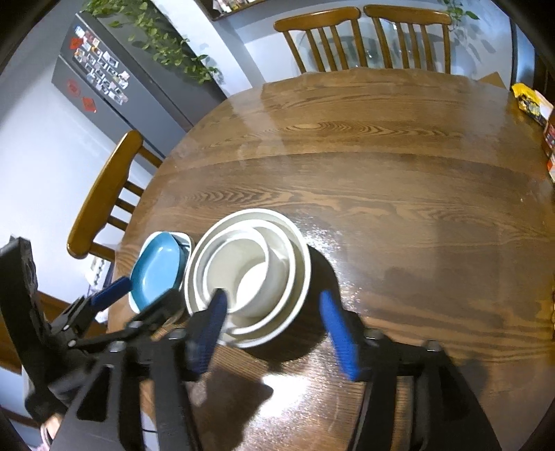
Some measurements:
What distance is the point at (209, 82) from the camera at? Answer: Approximately 109.0 centimeters.
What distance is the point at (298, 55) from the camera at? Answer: Approximately 77.9 centimeters.
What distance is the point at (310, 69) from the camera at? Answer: Approximately 94.9 centimeters.
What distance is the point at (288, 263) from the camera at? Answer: Approximately 18.2 centimeters.
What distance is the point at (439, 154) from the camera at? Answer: Approximately 21.3 centimeters.
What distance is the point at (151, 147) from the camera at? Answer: Approximately 125.9 centimeters.
